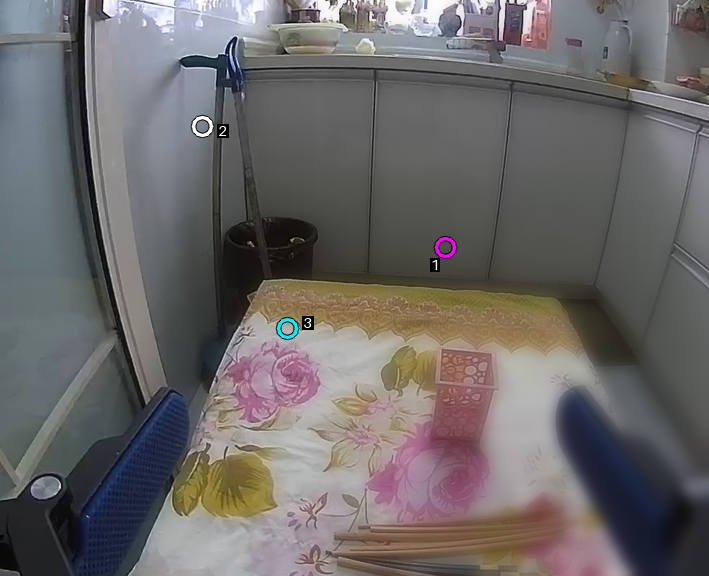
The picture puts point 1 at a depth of 144.9 centimeters.
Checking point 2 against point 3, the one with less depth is point 3.
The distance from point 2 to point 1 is 84.0 centimeters.
